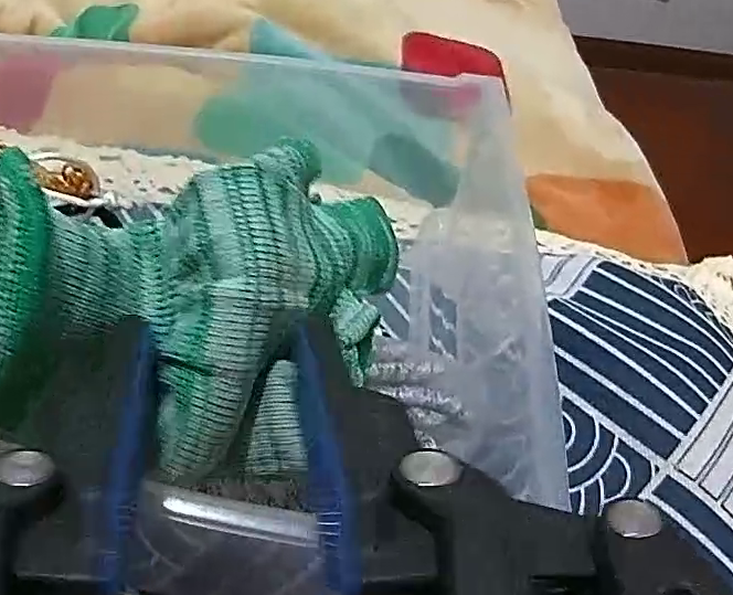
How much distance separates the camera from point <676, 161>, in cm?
It's about 145.2 cm away.
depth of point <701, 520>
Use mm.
Point <701, 520> sits about 187 mm away.
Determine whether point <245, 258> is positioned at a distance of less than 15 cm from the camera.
Yep.
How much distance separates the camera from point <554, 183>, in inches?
I'd say 17.5 in.
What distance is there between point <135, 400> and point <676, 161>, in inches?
Just about 62.5 in.
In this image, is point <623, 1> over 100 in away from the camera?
Nope.
